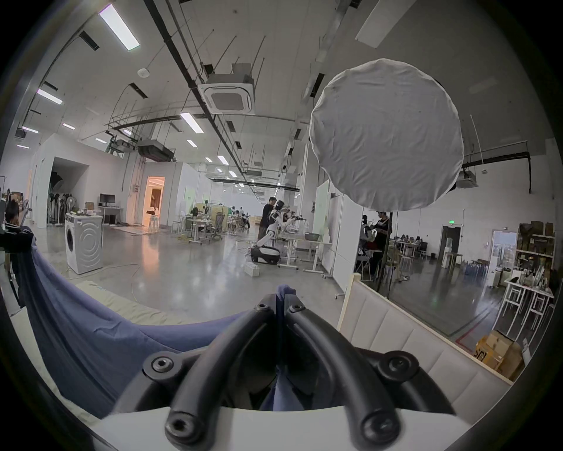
How far away does the spot at pixel (140, 200) sit from the point where this was shot? Answer: Approx. 5.57 m
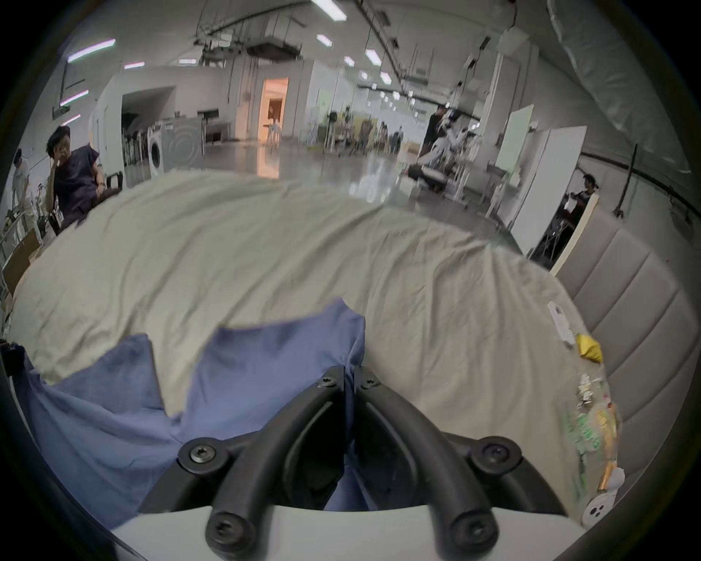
How far away does the spot at pixel (188, 223) sit from the point where this was shot? Answer: Approx. 0.38 m
